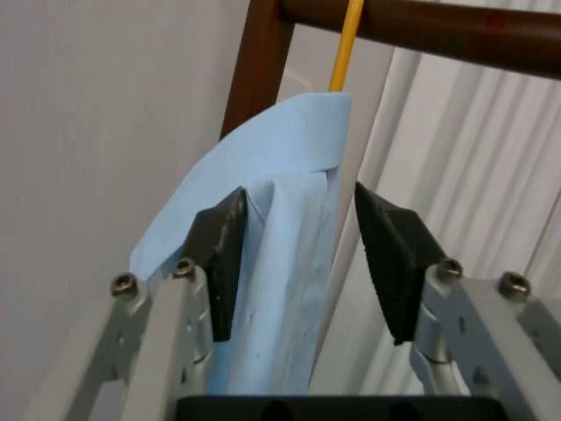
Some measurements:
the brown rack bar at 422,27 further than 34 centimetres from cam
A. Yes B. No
B.
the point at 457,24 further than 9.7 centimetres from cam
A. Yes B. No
A.
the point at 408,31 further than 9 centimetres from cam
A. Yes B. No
A.
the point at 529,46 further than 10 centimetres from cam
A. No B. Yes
B.
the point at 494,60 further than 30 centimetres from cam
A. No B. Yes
A.
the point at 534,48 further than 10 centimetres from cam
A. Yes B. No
A.
